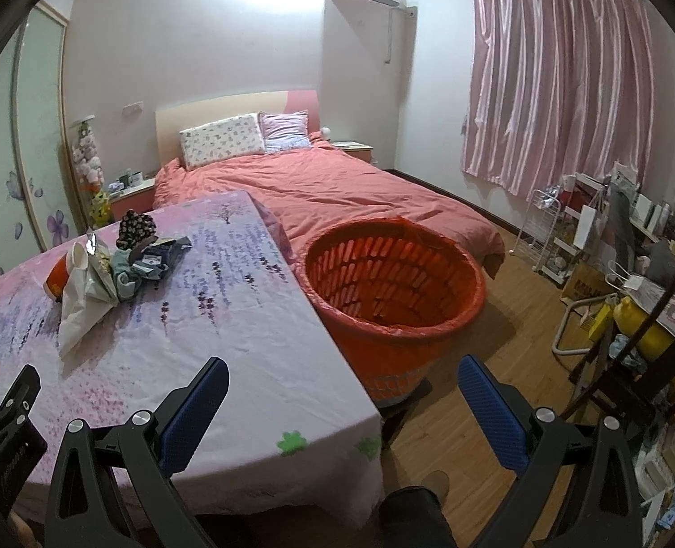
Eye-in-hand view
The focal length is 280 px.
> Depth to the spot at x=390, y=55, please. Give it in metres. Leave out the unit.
2.35
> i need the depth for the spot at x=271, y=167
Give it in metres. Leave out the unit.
1.76
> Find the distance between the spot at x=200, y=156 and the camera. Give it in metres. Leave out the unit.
1.79
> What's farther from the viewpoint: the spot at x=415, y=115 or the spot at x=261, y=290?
spot at x=415, y=115
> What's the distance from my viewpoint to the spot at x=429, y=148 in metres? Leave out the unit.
2.71
